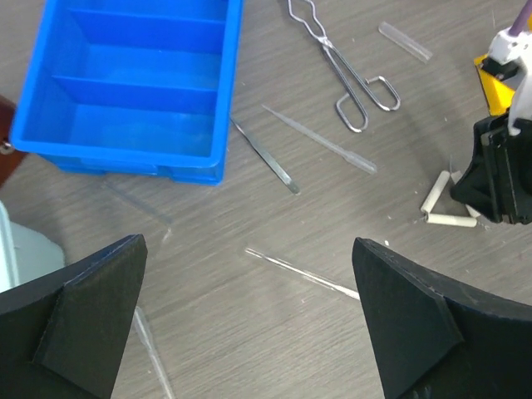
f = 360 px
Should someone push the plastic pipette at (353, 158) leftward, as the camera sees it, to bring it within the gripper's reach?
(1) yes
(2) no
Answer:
1
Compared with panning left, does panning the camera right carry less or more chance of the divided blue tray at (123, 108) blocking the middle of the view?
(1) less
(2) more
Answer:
1
